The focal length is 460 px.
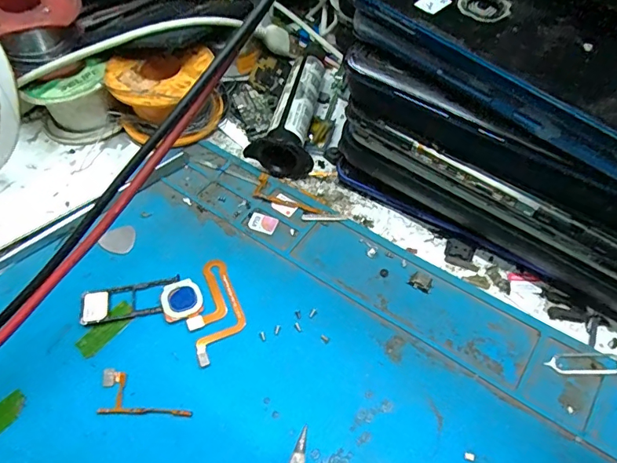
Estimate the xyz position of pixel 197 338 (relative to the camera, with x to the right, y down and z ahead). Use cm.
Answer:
(-4.3, 4.1, 17.6)

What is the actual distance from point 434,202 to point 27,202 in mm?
196

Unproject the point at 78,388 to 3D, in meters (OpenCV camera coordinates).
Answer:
(-0.084, 0.057, 0.166)

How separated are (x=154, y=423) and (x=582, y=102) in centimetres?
17.3

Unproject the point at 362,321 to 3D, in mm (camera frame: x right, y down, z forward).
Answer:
(21, 35, 179)

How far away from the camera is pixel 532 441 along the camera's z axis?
153mm

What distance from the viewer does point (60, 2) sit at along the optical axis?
0.218 meters

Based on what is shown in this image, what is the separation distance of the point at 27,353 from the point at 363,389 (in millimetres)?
128

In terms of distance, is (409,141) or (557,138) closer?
(557,138)

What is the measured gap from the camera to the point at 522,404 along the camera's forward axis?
0.160 meters

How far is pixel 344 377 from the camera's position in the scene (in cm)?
16.7

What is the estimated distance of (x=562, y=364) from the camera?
0.548 feet

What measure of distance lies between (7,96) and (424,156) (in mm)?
180

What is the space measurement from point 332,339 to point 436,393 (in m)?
0.042

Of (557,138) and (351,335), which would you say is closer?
(557,138)

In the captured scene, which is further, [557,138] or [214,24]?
[214,24]

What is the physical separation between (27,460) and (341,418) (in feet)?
0.349

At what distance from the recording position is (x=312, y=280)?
19.1 cm

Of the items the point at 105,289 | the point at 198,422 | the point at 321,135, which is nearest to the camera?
the point at 198,422

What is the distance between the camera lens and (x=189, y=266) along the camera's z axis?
0.640 feet

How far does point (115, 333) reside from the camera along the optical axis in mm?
178

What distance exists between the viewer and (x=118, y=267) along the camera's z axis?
0.195m

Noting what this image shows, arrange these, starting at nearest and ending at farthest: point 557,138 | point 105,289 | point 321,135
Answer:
point 557,138
point 105,289
point 321,135
